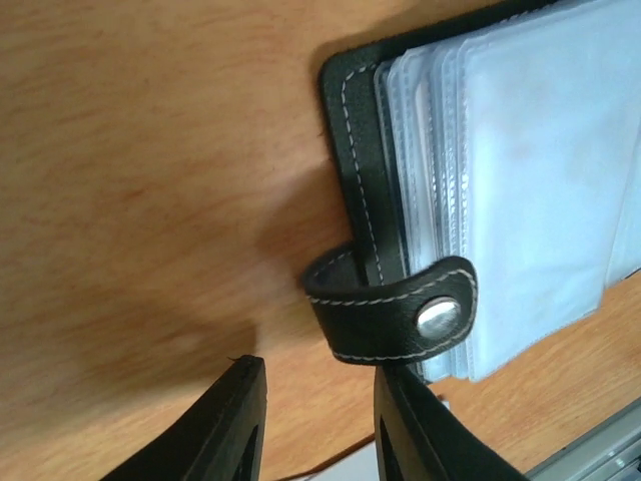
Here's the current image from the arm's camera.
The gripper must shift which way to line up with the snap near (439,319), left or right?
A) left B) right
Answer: B
